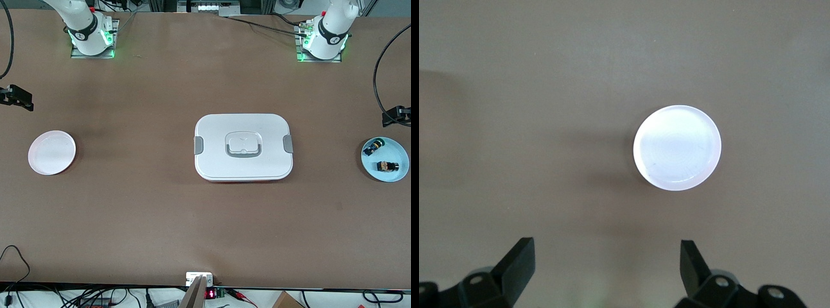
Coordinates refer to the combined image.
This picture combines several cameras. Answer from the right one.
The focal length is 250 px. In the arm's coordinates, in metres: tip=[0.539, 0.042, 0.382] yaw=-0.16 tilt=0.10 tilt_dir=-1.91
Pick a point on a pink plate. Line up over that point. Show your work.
Pink plate: at (677, 148)
Spot straight below the gripper: (622, 145)
Gap right in the picture ≈ 0.118 m
Gap up in the picture ≈ -0.005 m
Picture right, in the arm's axes = (cos(yaw), sin(yaw)) = (cos(-0.16), sin(-0.16)) = (0.987, -0.159)
Picture up, in the arm's axes = (-sin(yaw), cos(yaw)) = (0.159, 0.987)
Move = gap right × picture right + gap up × picture up = 0.118 × (0.987, -0.159) + (-0.005) × (0.159, 0.987) = (0.116, -0.024) m
New position = tip + move = (0.539, 0.042) + (0.116, -0.024) = (0.655, 0.018) m
Distance to move = √(0.116² + (-0.024)²) = 0.118 m
Lined up before the move (within 0.02 m)? 0.118 ≥ 0.02, so no
